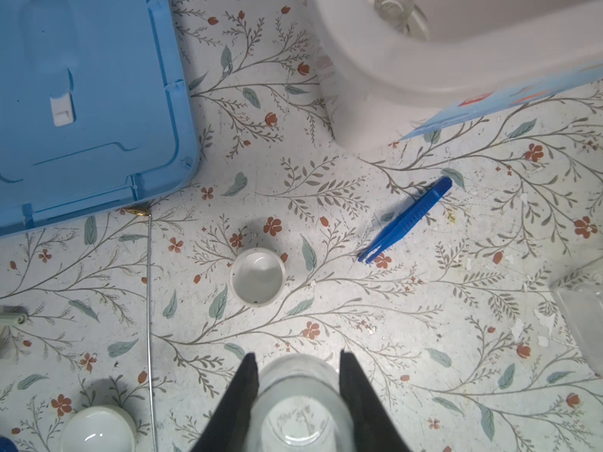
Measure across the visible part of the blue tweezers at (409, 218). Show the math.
Actual size ≈ 10.5 cm
Edge pixels: (361, 261), (451, 182)
Size in pixels = sqrt((451 - 361)^2 + (261 - 182)^2) = 120 px
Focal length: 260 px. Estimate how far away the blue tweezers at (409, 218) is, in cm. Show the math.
Distance = focal length * actual size / size in pixels = 260 * 10.5 / 120 = 22.8 cm
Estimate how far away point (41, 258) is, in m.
0.25
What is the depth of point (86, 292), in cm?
24.9
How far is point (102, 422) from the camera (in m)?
0.23
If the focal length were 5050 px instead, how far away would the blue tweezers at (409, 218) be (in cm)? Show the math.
Distance = focal length * actual size / size in pixels = 5050 * 10.5 / 120 = 441.9 cm
